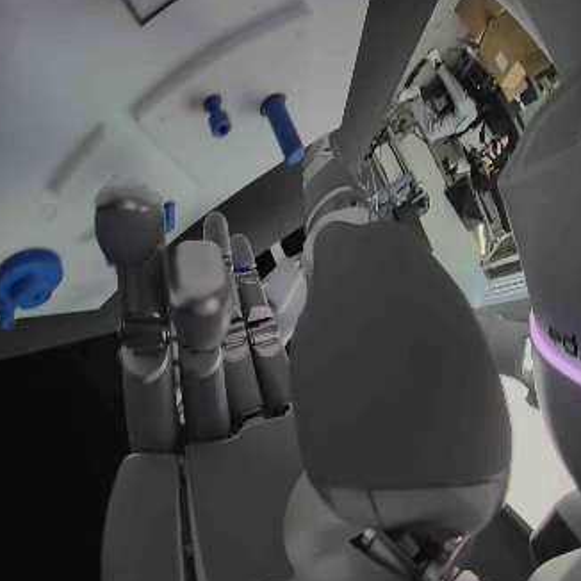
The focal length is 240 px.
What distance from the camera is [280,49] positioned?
0.12 metres

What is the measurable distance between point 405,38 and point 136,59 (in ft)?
0.74

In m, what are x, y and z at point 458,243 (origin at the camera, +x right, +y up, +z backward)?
(2.529, 0.545, -3.023)

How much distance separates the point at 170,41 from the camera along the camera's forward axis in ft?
0.28

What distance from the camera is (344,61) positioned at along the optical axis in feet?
0.53

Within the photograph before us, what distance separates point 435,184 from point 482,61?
1540 mm

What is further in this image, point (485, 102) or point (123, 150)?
point (485, 102)

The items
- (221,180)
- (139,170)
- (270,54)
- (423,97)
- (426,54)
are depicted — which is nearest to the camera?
(270,54)

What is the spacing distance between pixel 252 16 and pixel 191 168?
0.366ft

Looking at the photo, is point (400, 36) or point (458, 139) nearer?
point (400, 36)

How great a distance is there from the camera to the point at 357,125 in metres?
0.29

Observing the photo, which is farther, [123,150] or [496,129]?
[496,129]

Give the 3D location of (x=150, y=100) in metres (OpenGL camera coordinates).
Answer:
(-0.081, 0.084, -0.106)

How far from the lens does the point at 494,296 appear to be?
300.5 cm

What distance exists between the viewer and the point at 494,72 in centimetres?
119.7

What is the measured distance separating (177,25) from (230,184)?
0.17m

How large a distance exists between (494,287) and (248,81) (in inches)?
171.64

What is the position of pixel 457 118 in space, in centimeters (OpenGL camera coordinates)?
(167.9, 139.0, -180.6)

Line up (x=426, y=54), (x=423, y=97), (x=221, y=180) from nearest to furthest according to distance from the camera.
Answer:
1. (x=221, y=180)
2. (x=426, y=54)
3. (x=423, y=97)

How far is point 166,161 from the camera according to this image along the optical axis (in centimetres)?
15.5

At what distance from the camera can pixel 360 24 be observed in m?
0.13

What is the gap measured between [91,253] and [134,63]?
0.16 m

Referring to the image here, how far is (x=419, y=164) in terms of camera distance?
2.82 metres
